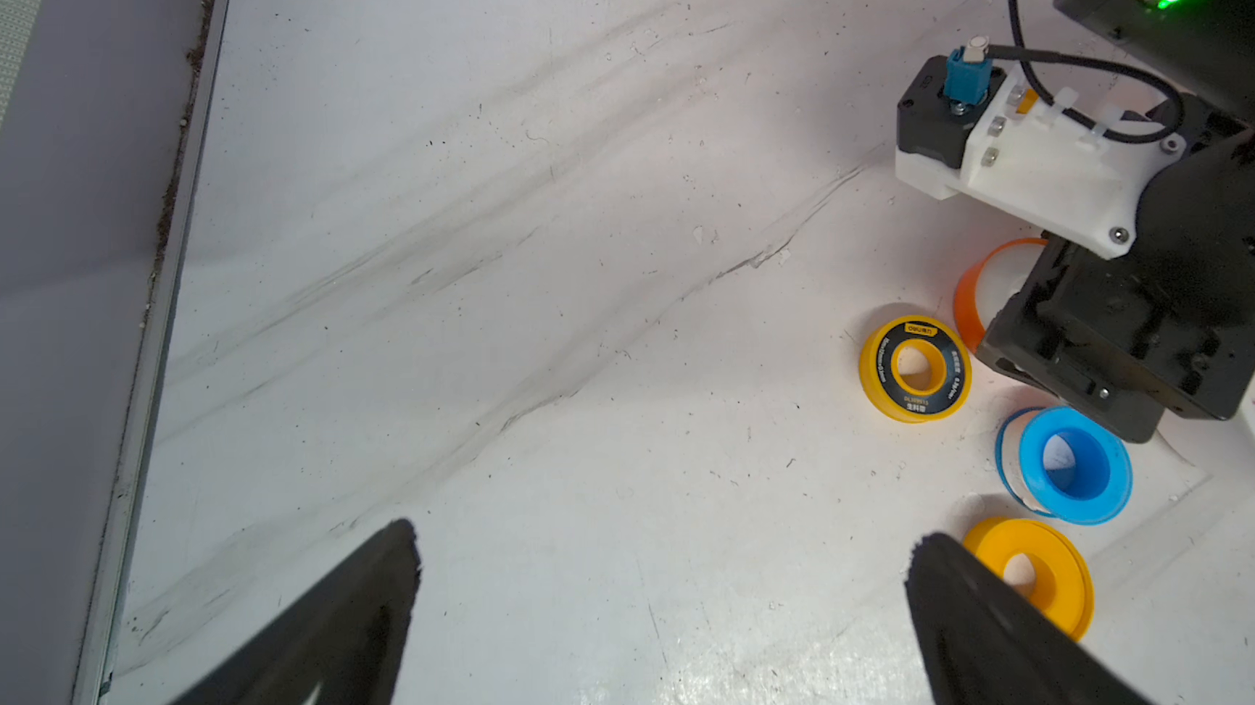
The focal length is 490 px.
* **camera-to-black-and-yellow sealing-tape spool at [916, 401] distance:** 10.3in.
* **the black-and-yellow sealing-tape spool at [916, 401] real width:** 2.3in.
